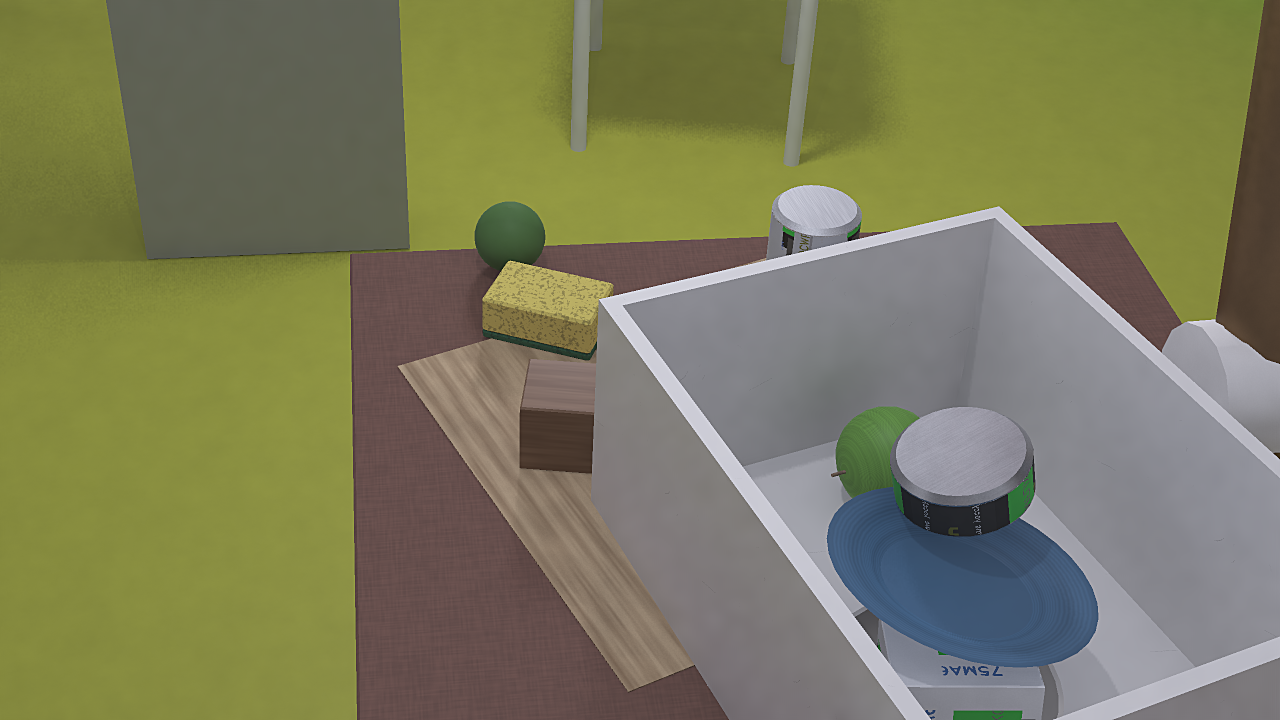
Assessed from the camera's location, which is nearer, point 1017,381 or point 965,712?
point 965,712

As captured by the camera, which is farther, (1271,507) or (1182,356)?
(1182,356)

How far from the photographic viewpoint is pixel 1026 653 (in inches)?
37.11

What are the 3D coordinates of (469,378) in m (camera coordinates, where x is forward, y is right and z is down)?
(1.262, -0.127, 0.014)

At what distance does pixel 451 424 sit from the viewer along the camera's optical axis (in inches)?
48.02

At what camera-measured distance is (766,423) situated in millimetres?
1178

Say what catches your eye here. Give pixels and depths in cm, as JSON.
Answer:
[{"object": "ball", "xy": [509, 235], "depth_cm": 133.4}, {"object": "block", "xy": [558, 416], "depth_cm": 115.4}]

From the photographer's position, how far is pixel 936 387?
1.235m

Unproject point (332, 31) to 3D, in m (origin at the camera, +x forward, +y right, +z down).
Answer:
(2.502, -0.452, -0.483)

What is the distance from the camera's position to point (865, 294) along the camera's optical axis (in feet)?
3.754

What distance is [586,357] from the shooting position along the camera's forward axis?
128.2 centimetres

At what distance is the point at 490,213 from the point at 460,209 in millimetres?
1532

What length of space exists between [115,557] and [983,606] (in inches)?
58.54

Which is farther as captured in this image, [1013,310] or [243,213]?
[243,213]

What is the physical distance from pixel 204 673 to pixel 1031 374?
1239 millimetres

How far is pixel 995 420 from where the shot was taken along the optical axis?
1032mm

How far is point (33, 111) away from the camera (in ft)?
9.992

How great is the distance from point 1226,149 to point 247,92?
5.813 feet
